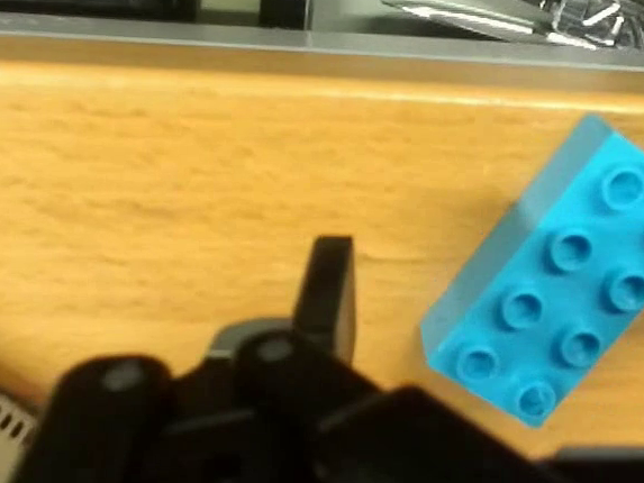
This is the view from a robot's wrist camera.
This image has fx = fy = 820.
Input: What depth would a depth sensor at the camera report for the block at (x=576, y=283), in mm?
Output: About 184 millimeters.
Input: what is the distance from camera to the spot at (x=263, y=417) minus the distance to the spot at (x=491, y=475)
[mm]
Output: About 29 millimeters.
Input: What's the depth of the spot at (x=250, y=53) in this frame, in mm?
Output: About 200 millimeters.
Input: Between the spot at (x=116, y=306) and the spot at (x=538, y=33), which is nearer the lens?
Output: The spot at (x=116, y=306).
